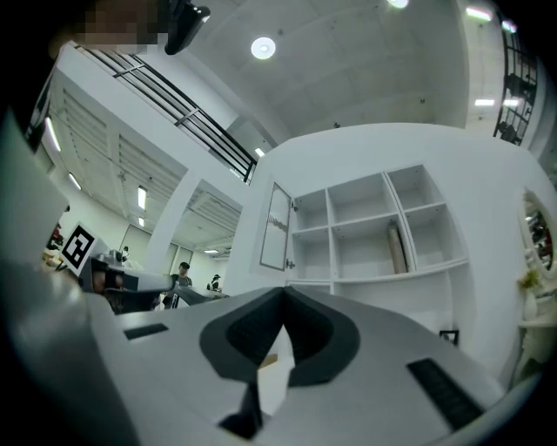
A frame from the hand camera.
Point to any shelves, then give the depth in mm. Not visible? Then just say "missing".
<374, 221>, 664 mm

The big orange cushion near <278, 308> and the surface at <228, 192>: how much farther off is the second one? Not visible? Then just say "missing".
missing

